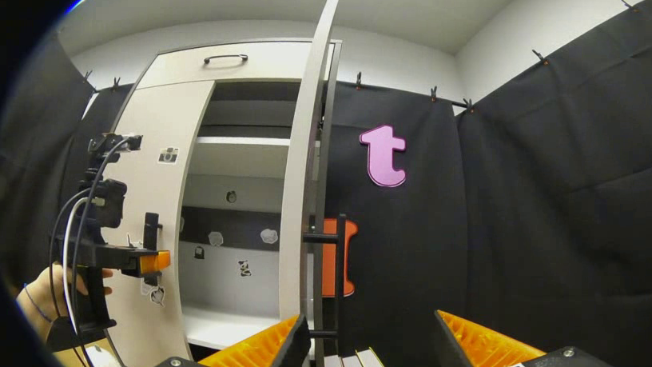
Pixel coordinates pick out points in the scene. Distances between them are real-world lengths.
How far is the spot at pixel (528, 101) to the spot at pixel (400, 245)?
Roughly 34.4 in.
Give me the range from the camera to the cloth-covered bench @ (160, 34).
Not visible.
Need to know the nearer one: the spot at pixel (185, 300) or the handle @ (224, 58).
The handle @ (224, 58).
